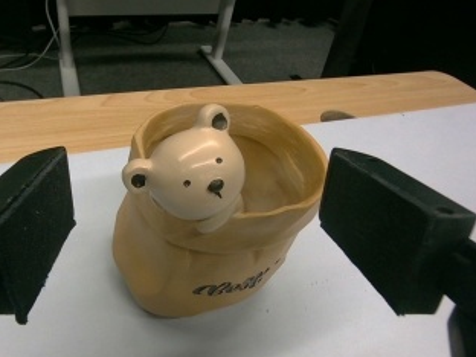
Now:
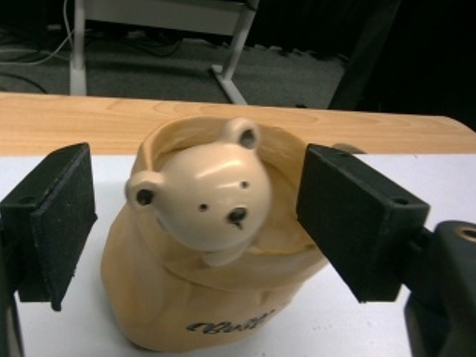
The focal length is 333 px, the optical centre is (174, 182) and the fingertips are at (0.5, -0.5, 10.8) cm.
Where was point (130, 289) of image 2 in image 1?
[140, 264]
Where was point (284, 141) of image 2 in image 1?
[263, 117]
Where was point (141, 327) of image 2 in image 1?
[153, 296]
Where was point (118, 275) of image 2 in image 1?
[128, 254]
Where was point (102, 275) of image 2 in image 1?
[115, 257]
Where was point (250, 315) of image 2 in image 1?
[248, 274]
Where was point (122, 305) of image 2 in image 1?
[135, 280]
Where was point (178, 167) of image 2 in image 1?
[164, 153]
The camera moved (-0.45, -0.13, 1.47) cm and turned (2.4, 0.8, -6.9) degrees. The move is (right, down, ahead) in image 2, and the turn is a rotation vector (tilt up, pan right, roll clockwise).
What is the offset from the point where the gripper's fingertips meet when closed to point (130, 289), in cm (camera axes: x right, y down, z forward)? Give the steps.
Same point in image 1: (140, 264)
Lens distortion: small
Corrected for the turn = (140, 264) rotated by (-2.4, -0.8, 6.9) degrees = (124, 274)
Disparity in y = 274 − 289 = -15 px
Pixels from centre = 274 − 182 = 92 px
Depth = (focal length × move down − pixels from centre × move ahead) ÷ disparity = (333 × (-0.13) − 92 × 1.47) ÷ (-15) = (-43.29 − 135.24) ÷ (-15) = -178.53 ÷ (-15) = 11.9 cm
Right of the camera = (x − centre x) × depth ÷ focal length = (130 − 174) × 11.9 ÷ 333 = -1.6 cm
Down from the camera = (y − centre y) × depth ÷ focal length = (289 − 182) × 11.9 ÷ 333 = 3.8 cm
Offset = (right, down, depth) − fingertips = (-1.6, 3.8, 11.9) − (0.5, -0.5, 10.8) = (-2.1, 4.3, 1.1) cm
If I closed now, would that point be between the fingertips? no
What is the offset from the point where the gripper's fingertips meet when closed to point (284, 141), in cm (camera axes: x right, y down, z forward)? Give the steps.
Same point in image 1: (263, 117)
Lens distortion: small
Corrected for the turn = (263, 117) rotated by (-2.4, -0.8, 6.9) degrees = (264, 142)
Disparity in x = 264 − 284 = -20 px
Pixels from centre = 264 − 174 = 90 px
Depth = (focal length × move right − pixels from centre × move ahead) ÷ disparity = (333 × (-0.45) − 90 × 1.47) ÷ (-20) = (-149.85 − 132.3) ÷ (-20) = -282.15 ÷ (-20) = 14.1 cm
Right of the camera = (x − centre x) × depth ÷ focal length = (284 − 174) × 14.1 ÷ 333 = 4.7 cm
Down from the camera = (y − centre y) × depth ÷ focal length = (141 − 182) × 14.1 ÷ 333 = -1.7 cm
Offset = (right, down, depth) − fingertips = (4.7, -1.7, 14.1) − (0.5, -0.5, 10.8) = (4.2, -1.2, 3.3) cm
If I closed now, would that point be between the fingertips? no
